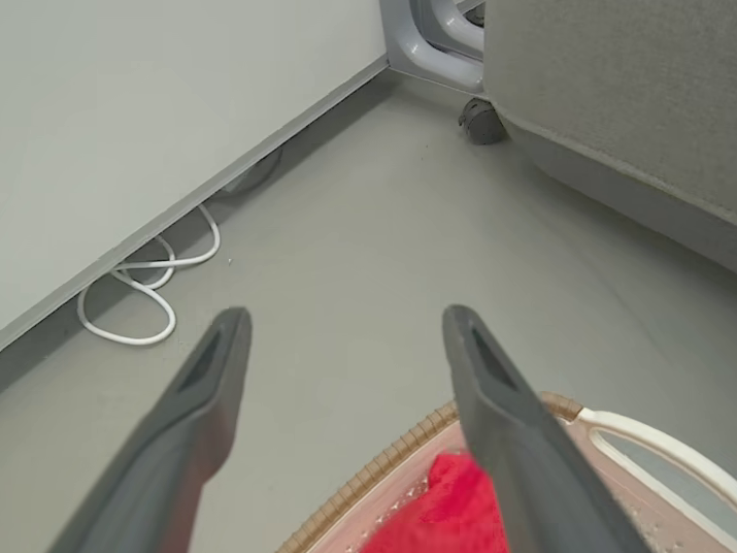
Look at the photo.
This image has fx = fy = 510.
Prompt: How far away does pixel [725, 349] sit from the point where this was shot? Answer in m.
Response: About 0.438 metres.

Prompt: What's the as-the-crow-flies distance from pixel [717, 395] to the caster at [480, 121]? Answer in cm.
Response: Best guess: 40.0 centimetres.

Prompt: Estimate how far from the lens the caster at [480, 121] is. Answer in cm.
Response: Its depth is about 64.1 centimetres.

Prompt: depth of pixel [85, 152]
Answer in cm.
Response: It's 47.7 centimetres away.

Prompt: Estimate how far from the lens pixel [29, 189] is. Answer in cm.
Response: The camera is 45.8 centimetres from pixel [29, 189].

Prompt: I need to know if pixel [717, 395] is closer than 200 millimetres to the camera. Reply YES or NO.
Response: NO

